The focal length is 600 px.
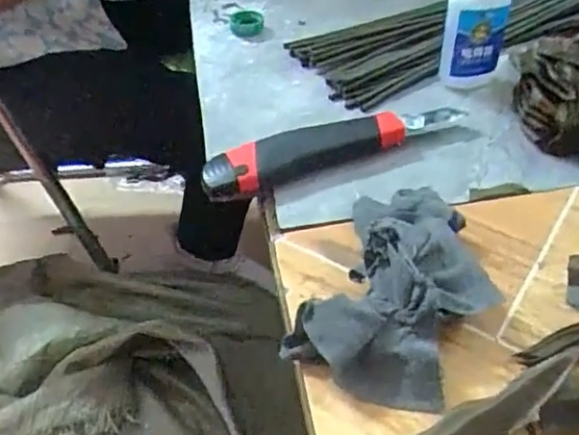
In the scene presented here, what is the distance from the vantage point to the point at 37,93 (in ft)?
2.67

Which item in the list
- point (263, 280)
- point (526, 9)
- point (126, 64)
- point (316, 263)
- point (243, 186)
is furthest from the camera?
point (263, 280)

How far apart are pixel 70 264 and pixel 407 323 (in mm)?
855

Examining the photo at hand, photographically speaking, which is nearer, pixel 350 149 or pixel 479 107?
pixel 350 149

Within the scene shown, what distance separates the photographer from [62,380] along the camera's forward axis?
0.78 m

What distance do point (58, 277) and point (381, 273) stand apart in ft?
2.73

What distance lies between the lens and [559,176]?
38.9 cm

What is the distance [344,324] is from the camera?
28.5 cm

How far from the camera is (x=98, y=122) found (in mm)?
851

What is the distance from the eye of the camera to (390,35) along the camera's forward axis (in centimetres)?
50.6

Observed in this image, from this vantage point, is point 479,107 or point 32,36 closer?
point 479,107

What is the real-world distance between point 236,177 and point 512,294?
0.18 meters

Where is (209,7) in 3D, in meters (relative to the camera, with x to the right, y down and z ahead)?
(-0.078, -0.205, 0.586)

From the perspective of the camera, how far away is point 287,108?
18.15 inches

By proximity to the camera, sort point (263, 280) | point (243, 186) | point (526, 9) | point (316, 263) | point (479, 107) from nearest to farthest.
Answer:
point (316, 263) → point (243, 186) → point (479, 107) → point (526, 9) → point (263, 280)

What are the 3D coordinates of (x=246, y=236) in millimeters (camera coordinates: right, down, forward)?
(-76, 33, 1069)

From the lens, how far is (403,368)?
0.28m

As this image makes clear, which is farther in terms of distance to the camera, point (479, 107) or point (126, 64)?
point (126, 64)

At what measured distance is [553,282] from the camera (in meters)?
0.33

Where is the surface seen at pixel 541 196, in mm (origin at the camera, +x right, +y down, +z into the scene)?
(157, -13, 374)

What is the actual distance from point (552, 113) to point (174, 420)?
0.63 metres

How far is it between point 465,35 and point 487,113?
0.06 m

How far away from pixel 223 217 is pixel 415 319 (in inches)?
31.05
